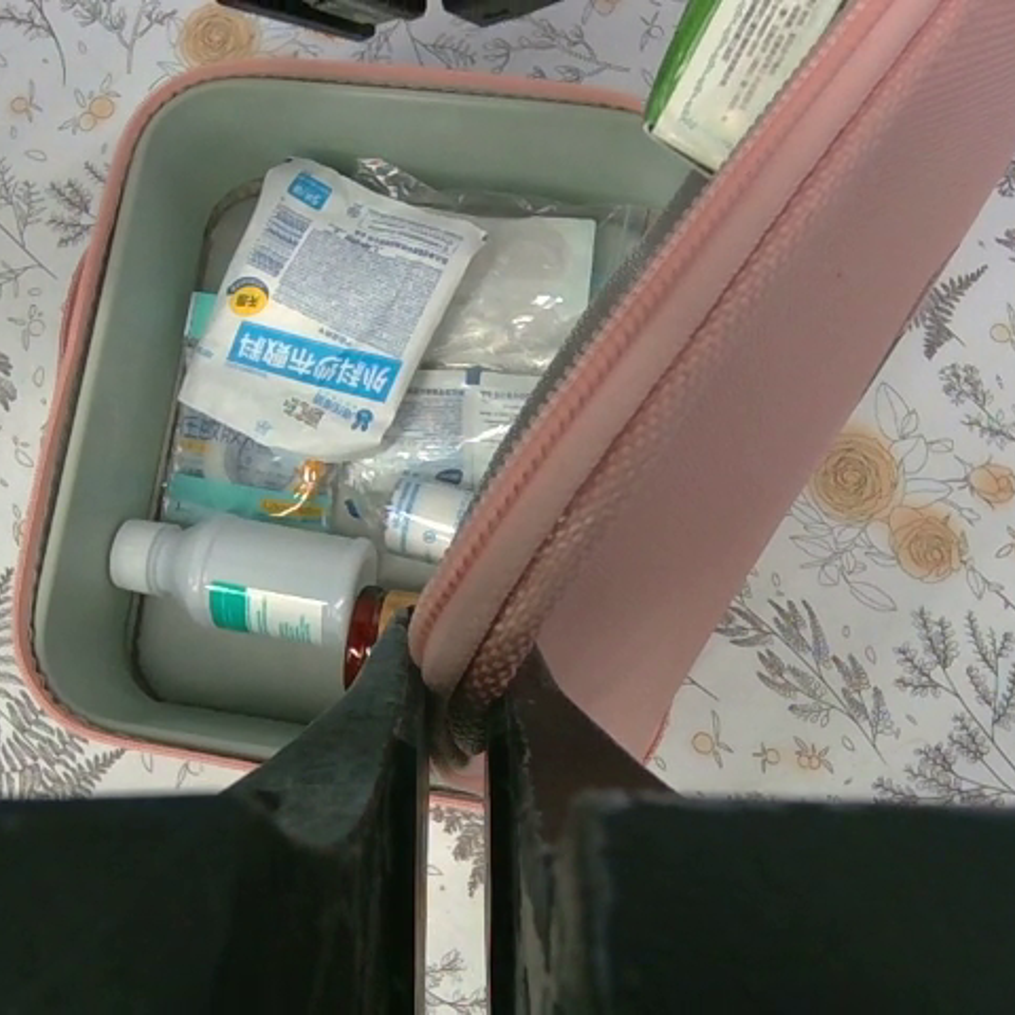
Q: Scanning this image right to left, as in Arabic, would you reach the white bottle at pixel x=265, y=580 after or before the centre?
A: After.
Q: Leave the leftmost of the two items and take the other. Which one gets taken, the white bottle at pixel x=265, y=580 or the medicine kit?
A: The medicine kit.
